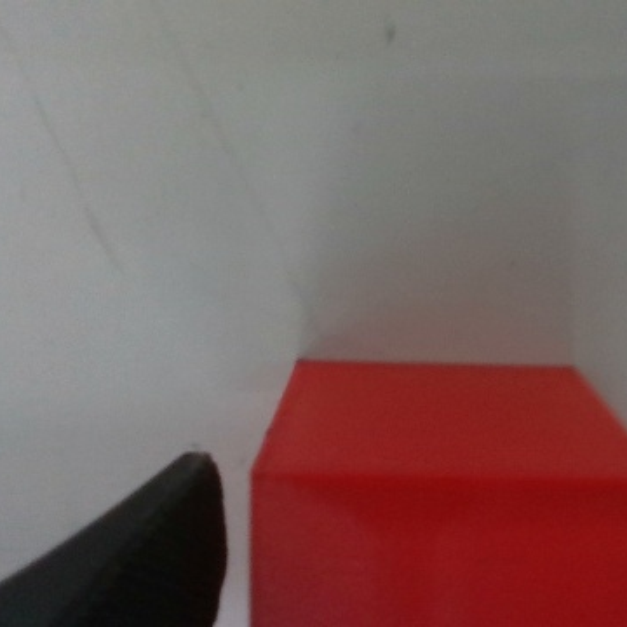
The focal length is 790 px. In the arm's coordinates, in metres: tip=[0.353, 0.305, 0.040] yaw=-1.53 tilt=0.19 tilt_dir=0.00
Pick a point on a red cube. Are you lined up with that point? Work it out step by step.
Red cube: pixel (457, 490)
Going straight down, the gripper lands at: (457, 522)
Offset right in the picture ≈ -0.001 m
Offset up in the picture ≈ 0.013 m
Picture right, in the arm's axes = (cos(yaw), sin(yaw)) = (cos(-1.53), sin(-1.53)) = (0.041, -0.999)
Picture up, in the arm's axes = (-sin(yaw), cos(yaw)) = (0.999, 0.041)
Move = offset right × picture right + offset up × picture up = -0.001 × (0.041, -0.999) + 0.013 × (0.999, 0.041) = (0.013, 0.002) m
Target = tip + move = (0.353, 0.305) + (0.013, 0.002) = (0.366, 0.307) m
Length of the move = √(0.013² + 0.002²) = 0.013 m
Lined up (within 0.02 m)? 0.013 < 0.02, so yes
